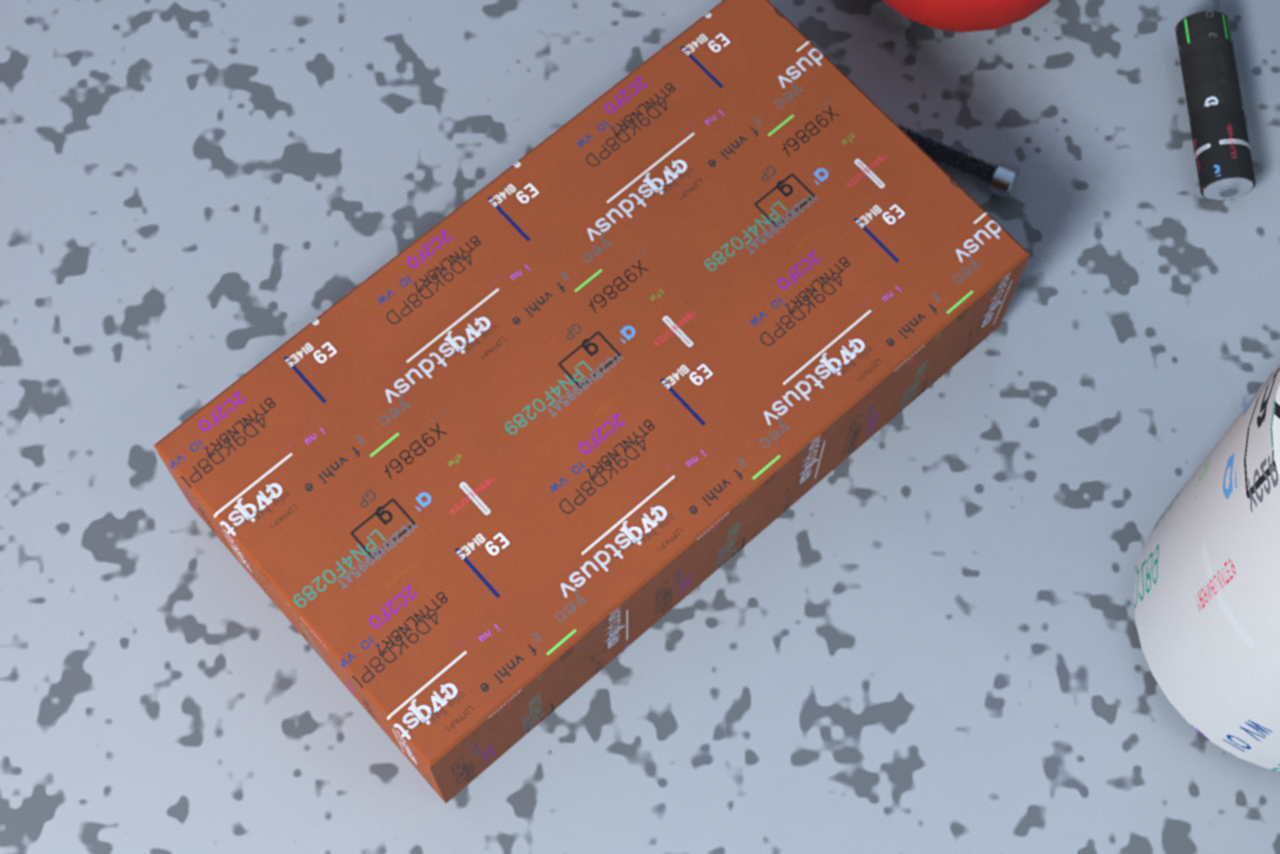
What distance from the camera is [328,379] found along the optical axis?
1.670 feet

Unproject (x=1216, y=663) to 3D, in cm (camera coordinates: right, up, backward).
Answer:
(13.0, -5.3, -48.7)

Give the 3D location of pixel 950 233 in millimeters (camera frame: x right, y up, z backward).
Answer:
(75, 47, -523)

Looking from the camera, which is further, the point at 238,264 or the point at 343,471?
the point at 238,264

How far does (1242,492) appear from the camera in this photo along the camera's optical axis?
441mm

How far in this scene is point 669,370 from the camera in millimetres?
510

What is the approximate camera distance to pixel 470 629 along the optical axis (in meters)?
0.489

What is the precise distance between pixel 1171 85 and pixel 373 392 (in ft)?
0.785

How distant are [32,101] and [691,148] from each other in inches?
7.37

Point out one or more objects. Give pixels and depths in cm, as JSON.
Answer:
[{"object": "box", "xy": [594, 384], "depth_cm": 50.9}, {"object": "battery", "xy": [1215, 106], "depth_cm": 57.3}]

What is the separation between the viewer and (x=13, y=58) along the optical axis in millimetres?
591

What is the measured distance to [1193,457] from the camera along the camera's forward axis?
554mm

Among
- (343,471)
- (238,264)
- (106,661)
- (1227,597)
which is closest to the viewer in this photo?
(1227,597)

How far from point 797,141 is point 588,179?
0.172ft

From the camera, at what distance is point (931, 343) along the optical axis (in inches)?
20.42

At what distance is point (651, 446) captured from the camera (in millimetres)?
504

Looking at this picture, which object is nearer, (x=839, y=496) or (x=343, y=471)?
(x=343, y=471)

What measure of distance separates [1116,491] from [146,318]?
255 mm
